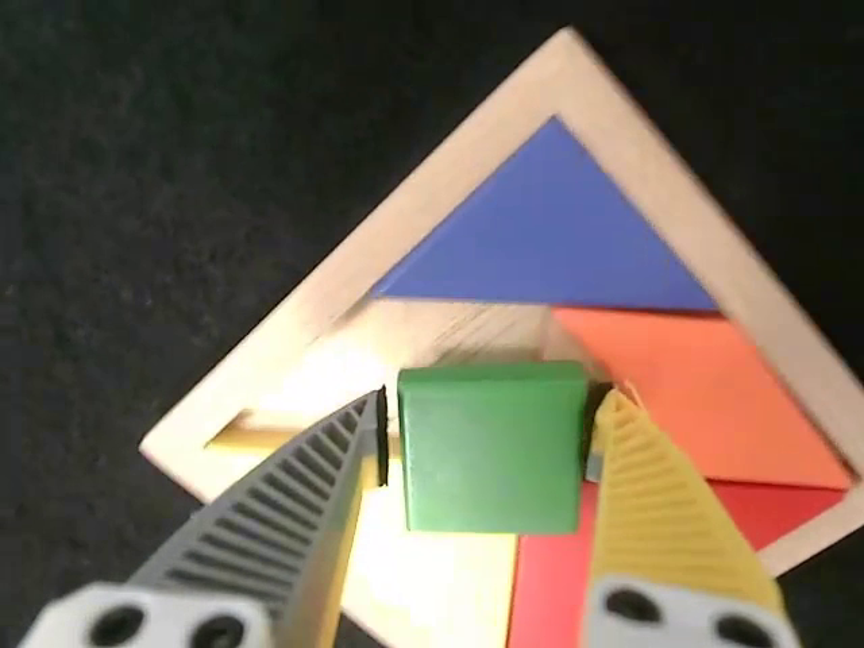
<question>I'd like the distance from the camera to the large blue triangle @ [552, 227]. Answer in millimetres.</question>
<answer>About 112 millimetres.</answer>
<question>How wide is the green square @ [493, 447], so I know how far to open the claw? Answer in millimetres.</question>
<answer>About 34 millimetres.</answer>
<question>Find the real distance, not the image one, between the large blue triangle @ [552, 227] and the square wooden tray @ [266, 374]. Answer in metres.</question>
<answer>Estimated: 0.064 metres.</answer>
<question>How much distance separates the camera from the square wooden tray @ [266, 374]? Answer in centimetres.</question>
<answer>That's 12.7 centimetres.</answer>
